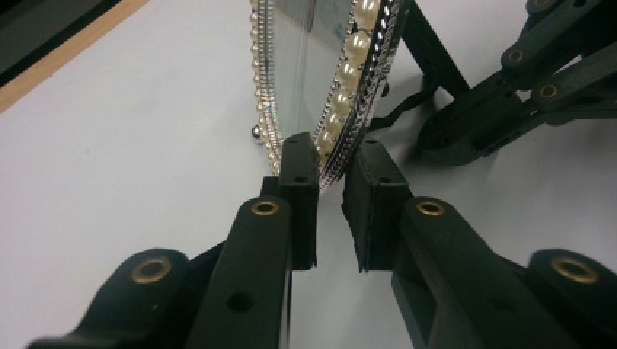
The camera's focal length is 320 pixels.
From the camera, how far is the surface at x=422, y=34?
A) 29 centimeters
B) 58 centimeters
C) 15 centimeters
C) 15 centimeters
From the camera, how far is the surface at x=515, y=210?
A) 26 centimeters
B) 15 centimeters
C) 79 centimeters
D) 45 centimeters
B) 15 centimeters
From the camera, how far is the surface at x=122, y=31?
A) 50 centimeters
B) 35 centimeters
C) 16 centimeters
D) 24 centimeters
B) 35 centimeters
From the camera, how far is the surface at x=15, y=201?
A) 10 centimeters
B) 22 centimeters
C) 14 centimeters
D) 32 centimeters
B) 22 centimeters
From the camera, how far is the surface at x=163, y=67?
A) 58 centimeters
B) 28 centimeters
B) 28 centimeters
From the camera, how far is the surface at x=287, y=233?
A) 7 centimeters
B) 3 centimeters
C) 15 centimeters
A) 7 centimeters
